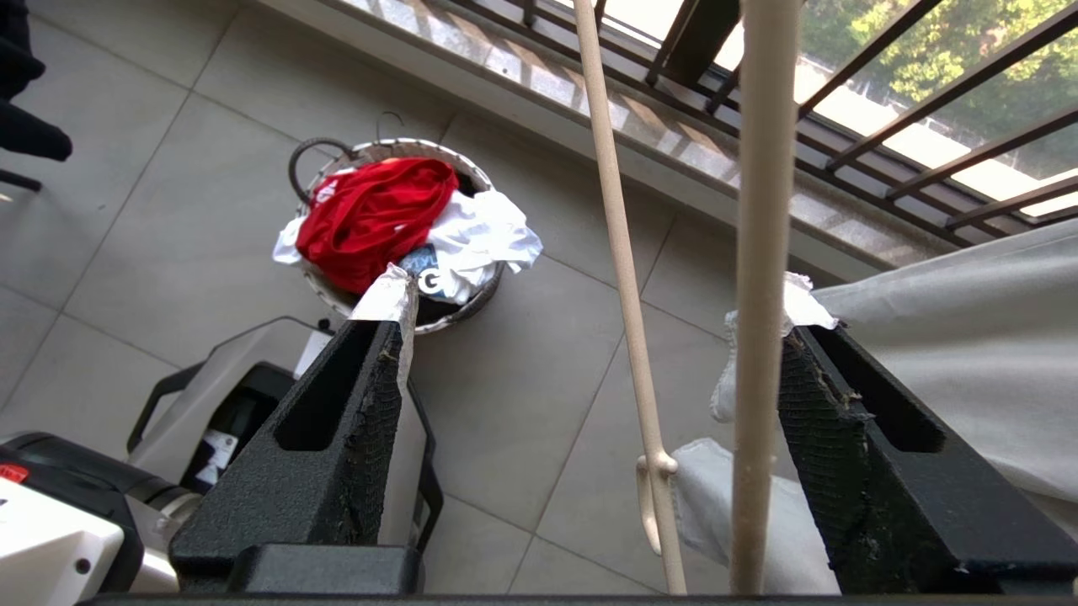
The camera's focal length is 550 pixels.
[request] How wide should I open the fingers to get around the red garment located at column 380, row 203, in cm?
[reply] 16.2cm.
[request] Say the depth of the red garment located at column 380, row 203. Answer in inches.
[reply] 36.1in.
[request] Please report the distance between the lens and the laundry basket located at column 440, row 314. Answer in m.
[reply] 0.991m.
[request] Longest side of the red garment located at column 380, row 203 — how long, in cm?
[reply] 27.3cm.
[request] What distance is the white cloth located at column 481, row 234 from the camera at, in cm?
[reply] 96.4cm.
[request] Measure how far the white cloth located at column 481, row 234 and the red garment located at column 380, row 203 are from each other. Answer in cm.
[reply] 17.7cm.
